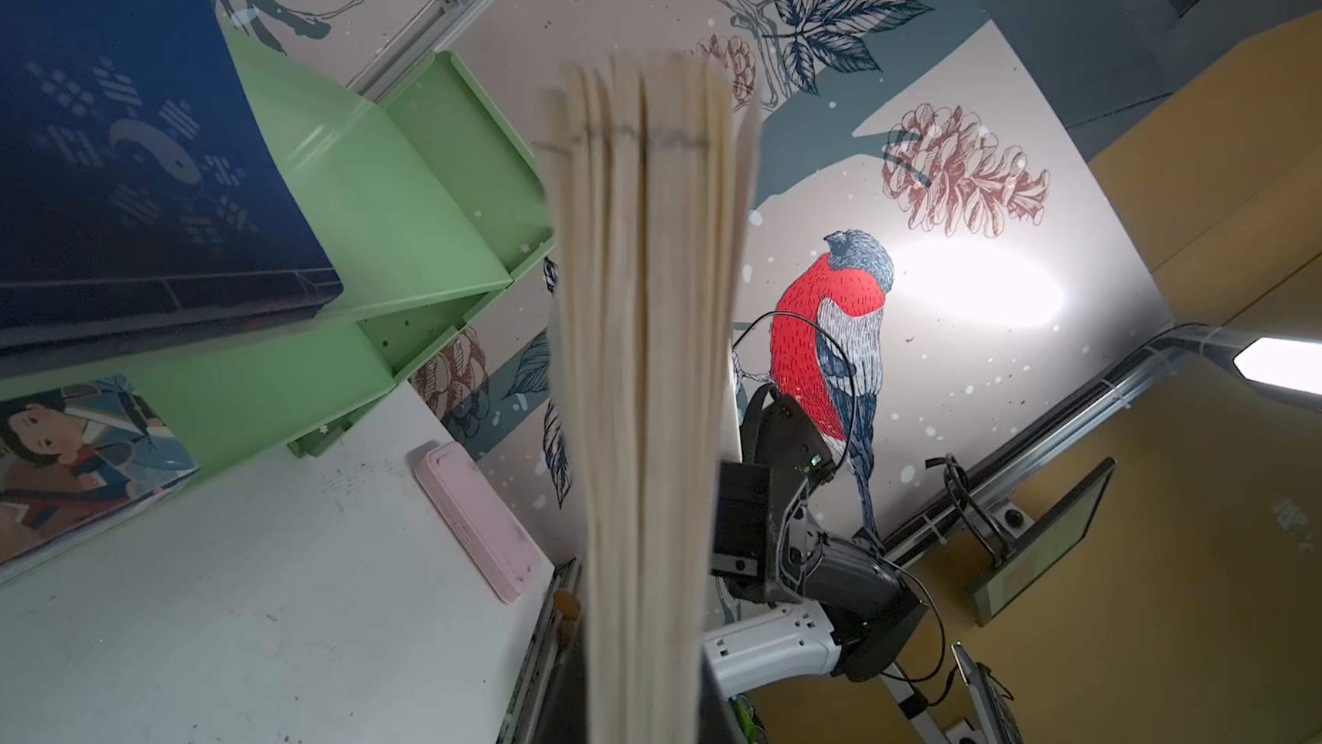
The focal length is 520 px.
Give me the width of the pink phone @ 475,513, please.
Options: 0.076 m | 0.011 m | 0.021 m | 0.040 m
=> 0.076 m
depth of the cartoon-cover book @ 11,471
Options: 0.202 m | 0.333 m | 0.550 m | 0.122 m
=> 0.202 m
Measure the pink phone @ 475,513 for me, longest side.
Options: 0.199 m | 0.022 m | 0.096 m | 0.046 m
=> 0.199 m
